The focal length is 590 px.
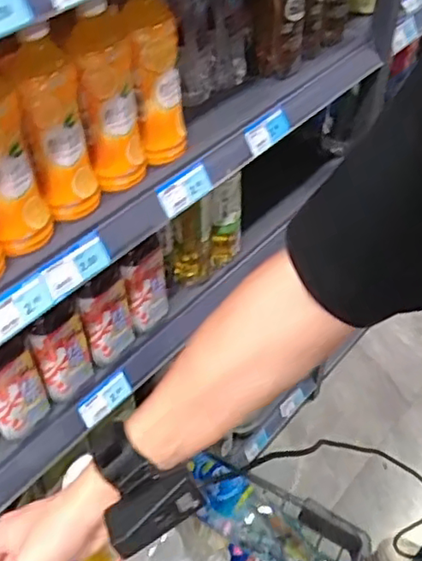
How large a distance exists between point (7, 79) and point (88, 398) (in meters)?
0.425

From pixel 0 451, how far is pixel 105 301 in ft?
0.737

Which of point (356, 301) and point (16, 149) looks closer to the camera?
point (356, 301)

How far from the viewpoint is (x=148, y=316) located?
81.2 cm

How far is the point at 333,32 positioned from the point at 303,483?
1052 mm

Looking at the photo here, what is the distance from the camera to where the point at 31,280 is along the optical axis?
580mm

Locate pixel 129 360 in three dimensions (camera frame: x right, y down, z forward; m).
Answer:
(-0.113, 0.110, 0.813)

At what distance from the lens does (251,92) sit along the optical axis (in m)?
0.820

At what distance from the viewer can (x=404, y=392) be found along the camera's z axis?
1760 mm

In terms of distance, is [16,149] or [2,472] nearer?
[16,149]

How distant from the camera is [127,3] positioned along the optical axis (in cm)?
58.7

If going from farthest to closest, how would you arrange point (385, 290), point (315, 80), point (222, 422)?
1. point (315, 80)
2. point (222, 422)
3. point (385, 290)

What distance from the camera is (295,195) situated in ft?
3.452

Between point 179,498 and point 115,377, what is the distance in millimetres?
391

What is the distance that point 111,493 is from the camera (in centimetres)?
44.8

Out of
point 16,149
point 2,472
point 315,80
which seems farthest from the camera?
point 315,80

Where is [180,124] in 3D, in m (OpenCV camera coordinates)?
(-0.036, -0.183, 0.681)

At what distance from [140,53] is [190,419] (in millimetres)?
384

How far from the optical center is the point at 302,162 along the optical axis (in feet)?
3.674

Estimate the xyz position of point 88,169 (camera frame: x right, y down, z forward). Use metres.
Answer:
(-0.129, -0.117, 0.607)

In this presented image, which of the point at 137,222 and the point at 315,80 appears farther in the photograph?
the point at 315,80

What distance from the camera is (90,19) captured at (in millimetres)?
566

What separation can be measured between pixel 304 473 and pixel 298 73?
1010 mm
